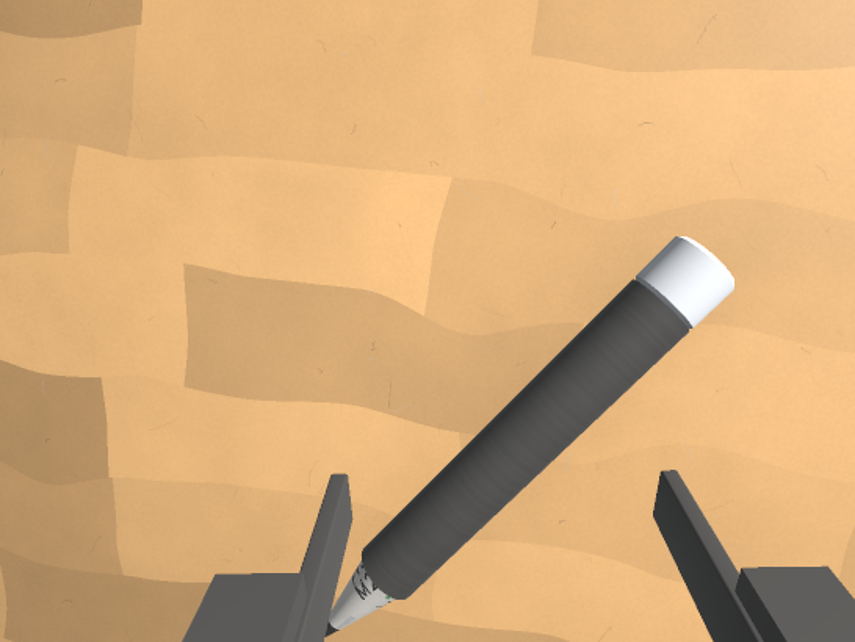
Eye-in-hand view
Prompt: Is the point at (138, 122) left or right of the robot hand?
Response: left

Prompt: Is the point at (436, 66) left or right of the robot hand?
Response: left

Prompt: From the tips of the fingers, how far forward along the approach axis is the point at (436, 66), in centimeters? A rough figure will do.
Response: 6

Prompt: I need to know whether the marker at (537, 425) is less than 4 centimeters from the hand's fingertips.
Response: Yep

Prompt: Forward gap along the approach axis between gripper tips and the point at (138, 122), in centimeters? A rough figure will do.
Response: 7

